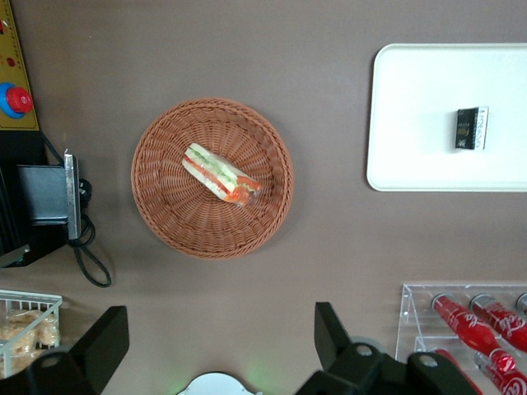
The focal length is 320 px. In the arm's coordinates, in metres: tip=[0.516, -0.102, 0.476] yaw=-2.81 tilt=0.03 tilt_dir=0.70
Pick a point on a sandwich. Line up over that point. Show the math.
Sandwich: pixel (221, 174)
Where the gripper would land: (265, 186)
Offset right in the picture ≈ -0.069 m
Offset up in the picture ≈ 0.033 m
Picture right, in the arm's axes = (cos(yaw), sin(yaw)) = (cos(-2.81), sin(-2.81)) = (-0.946, -0.326)
Picture up, in the arm's axes = (-sin(yaw), cos(yaw)) = (0.326, -0.946)
Move = offset right · picture right + offset up · picture up = -0.069 · (-0.946, -0.326) + 0.033 · (0.326, -0.946) = (0.076, -0.009) m
Goal = tip + move = (0.516, -0.102) + (0.076, -0.009) = (0.592, -0.111) m
Distance to move = √(0.076² + (-0.009)²) = 0.077 m
Already lined up (within 0.02 m)? 0.077 ≥ 0.02, so no
